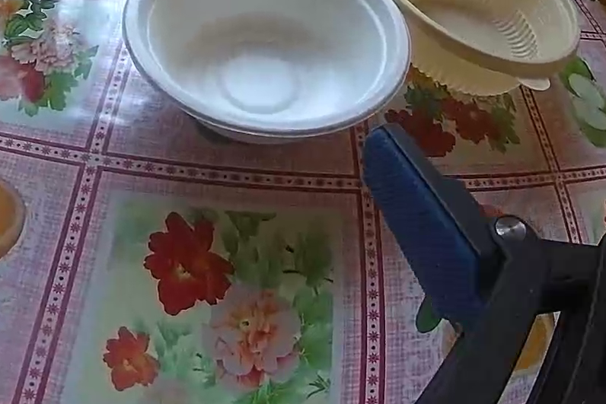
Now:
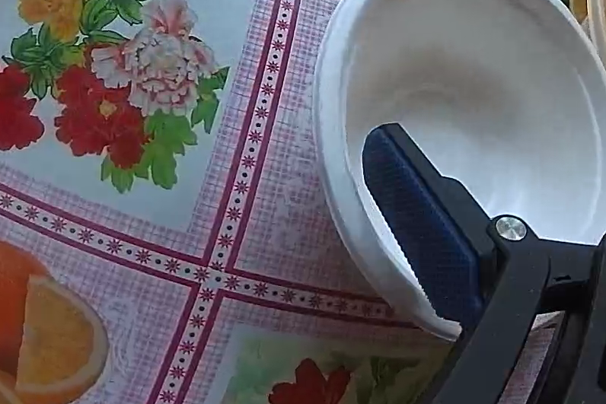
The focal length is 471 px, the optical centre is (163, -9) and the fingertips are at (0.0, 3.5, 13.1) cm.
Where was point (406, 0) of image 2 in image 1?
out of view
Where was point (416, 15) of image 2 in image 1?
out of view
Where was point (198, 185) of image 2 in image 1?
[80, 107]
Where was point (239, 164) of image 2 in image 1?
[107, 93]
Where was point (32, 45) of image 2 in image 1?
out of view
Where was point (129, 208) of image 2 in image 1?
[35, 124]
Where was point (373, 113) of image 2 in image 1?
[198, 56]
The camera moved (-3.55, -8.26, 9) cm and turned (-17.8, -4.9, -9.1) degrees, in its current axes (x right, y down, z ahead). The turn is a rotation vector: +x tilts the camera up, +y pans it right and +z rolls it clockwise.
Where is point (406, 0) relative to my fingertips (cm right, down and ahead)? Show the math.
Match in image 1: out of view, so can't triangulate
Depth ≈ 14.2 cm
Right of the camera ≈ 8.1 cm
Down from the camera ≈ 0.3 cm
Offset = (right, down, depth) − fingertips = (8.1, 0.3, 14.2) − (0.0, 3.5, 13.1) = (8.1, -3.2, 1.1) cm
Is that point where the fingertips would close? no
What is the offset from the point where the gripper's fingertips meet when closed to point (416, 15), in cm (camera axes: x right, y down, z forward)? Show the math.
Match in image 1: out of view, so can't triangulate
Depth ≈ 14.5 cm
Right of the camera ≈ 8.7 cm
Down from the camera ≈ 0.8 cm
Offset = (right, down, depth) − fingertips = (8.7, 0.8, 14.5) − (0.0, 3.5, 13.1) = (8.7, -2.7, 1.4) cm
Is that point where the fingertips would close? no
